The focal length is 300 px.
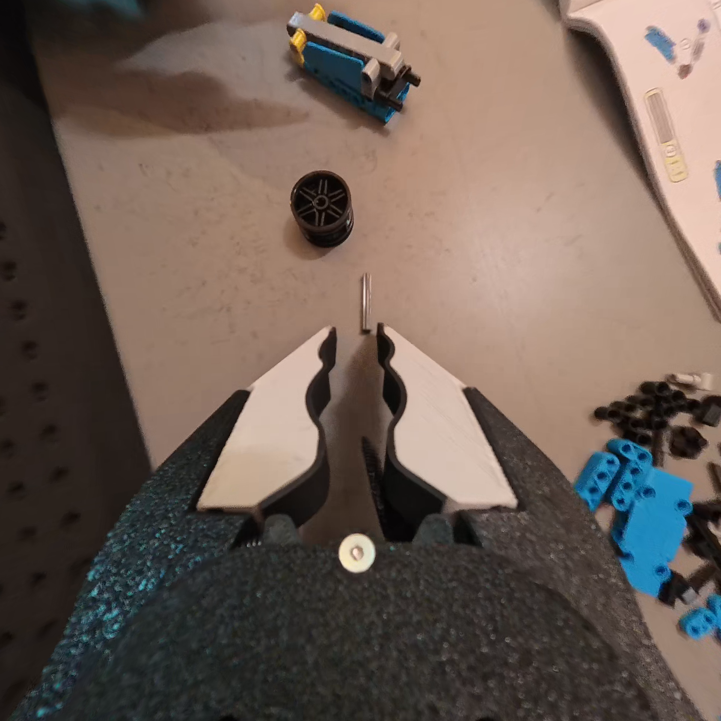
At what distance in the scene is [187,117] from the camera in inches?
6.90

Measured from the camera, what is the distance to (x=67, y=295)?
0.514 ft

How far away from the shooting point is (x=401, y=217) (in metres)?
0.166

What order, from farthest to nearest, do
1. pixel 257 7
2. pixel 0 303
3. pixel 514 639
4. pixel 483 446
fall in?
pixel 257 7 → pixel 0 303 → pixel 483 446 → pixel 514 639

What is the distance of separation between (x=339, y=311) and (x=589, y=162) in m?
0.157

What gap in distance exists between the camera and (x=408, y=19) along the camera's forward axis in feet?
0.566

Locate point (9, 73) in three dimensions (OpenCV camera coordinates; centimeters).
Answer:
(-19.5, -15.9, 16.8)

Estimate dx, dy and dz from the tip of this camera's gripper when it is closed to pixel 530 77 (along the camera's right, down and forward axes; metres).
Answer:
(0.095, -0.141, 0.015)

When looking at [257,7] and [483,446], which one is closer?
[483,446]

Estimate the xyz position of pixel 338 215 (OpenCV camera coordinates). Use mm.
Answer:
(-11, -72, 151)

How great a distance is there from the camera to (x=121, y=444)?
153mm

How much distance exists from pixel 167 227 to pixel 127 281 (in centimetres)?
3.8

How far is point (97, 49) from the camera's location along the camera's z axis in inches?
7.10

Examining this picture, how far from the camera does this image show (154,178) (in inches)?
6.84

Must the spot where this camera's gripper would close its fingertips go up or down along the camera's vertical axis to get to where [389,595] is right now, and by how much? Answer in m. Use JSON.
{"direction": "down", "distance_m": 0.051}

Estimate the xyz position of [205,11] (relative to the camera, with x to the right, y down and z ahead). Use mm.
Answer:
(-92, -206, 179)

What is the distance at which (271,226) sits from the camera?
16.9cm

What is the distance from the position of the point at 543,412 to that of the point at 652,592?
92 millimetres

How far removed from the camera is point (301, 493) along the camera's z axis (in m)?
0.069

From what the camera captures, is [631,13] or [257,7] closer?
[631,13]

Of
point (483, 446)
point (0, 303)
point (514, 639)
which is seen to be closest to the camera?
point (514, 639)

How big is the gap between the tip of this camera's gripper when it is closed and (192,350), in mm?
93

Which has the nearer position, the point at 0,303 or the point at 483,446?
the point at 483,446

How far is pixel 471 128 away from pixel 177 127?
168 millimetres

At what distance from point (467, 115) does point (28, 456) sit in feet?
0.935

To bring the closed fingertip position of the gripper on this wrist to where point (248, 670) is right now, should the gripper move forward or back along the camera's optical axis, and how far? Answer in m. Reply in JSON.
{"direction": "back", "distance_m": 0.113}

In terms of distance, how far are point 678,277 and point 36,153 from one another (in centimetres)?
34.9
